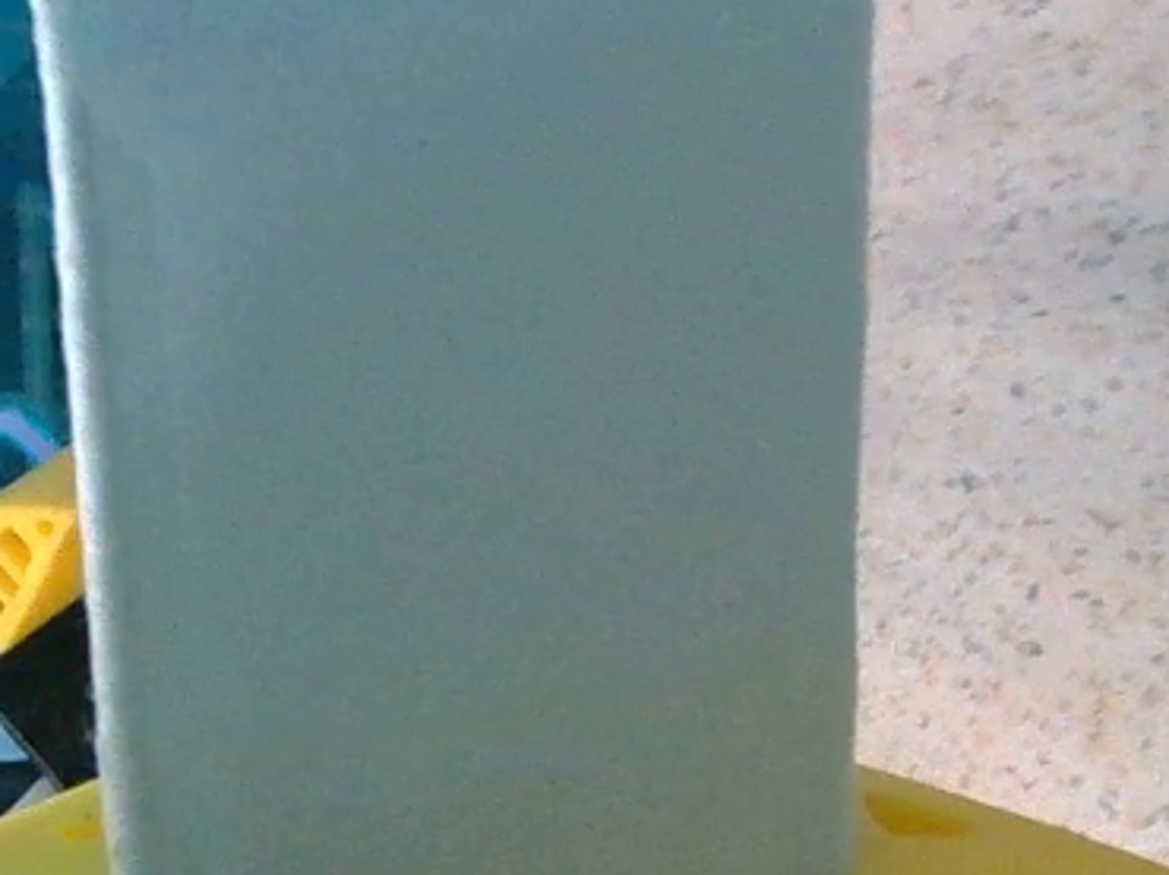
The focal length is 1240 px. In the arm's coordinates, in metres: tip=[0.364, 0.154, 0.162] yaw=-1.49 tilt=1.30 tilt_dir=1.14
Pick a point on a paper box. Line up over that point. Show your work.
Paper box: pixel (466, 541)
Spot straight below the gripper: right of the image
Gap right in the image ≈ 0.027 m, ignoring height (the point only appears left of the landing spot because of the viewpoint)
Gap up in the image ≈ 0.025 m
Image right, in the arm's axes = (cos(yaw), sin(yaw)) = (cos(-1.49), sin(-1.49)) = (0.081, -0.997)
Image up, in the arm's axes = (-sin(yaw), cos(yaw)) = (0.997, 0.081)
Move = gap right × image right + gap up × image up = 0.027 × (0.081, -0.997) + 0.025 × (0.997, 0.081) = (0.027, -0.025) m
New position = tip + move = (0.364, 0.154) + (0.027, -0.025) = (0.391, 0.129) m
Distance to move = √(0.027² + (-0.025)²) = 0.037 m
Lined up before moving (within 0.02 m)? 0.037 ≥ 0.02, so no
